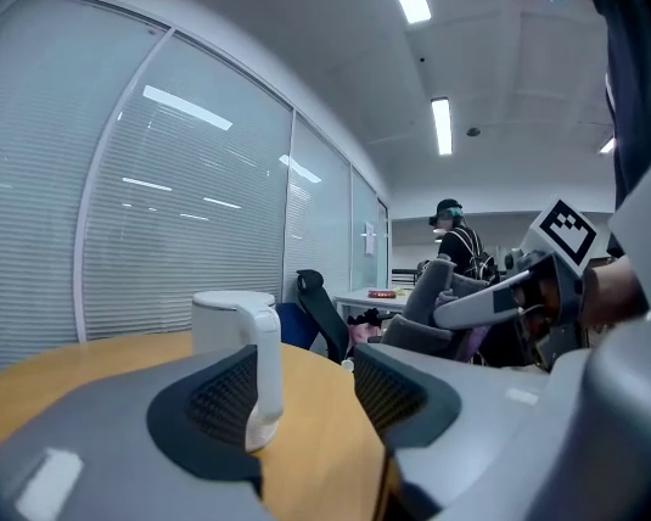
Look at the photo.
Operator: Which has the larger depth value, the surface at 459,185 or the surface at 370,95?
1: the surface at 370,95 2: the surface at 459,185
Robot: 2
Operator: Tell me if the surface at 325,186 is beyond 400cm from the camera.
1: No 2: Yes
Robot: 1
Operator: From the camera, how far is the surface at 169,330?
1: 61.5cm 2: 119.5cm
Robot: 1
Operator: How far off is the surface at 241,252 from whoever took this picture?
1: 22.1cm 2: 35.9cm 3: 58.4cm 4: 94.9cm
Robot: 4
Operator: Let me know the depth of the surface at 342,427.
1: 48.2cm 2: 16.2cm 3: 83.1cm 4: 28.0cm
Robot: 4
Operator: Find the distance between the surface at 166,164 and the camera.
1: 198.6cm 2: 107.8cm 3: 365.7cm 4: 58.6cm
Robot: 4
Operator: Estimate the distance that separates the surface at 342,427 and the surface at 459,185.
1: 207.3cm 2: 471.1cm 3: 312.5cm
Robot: 2
